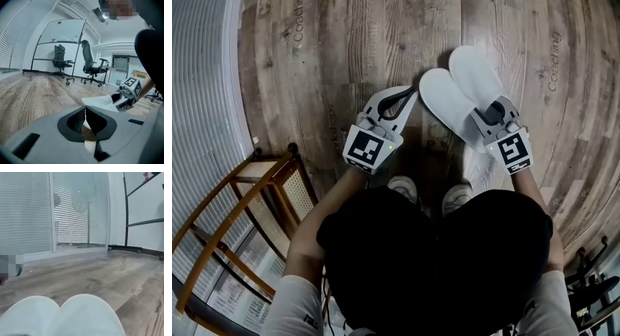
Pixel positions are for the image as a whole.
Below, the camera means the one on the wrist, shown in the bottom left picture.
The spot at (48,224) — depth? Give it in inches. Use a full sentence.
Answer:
The z-distance from the camera to the spot at (48,224) is 39.2 in.
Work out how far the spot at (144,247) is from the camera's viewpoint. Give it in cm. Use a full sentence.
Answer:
From the viewpoint of this photo, the spot at (144,247) is 174.7 cm away.
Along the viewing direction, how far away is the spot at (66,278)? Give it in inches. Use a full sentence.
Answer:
The range from the camera to the spot at (66,278) is 18.3 in.
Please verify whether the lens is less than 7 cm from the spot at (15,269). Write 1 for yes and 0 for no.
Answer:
0
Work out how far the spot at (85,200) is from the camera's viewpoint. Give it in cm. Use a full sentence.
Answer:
From the lens, the spot at (85,200) is about 133.6 cm away.
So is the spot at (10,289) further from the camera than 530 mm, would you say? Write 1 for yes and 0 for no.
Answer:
0
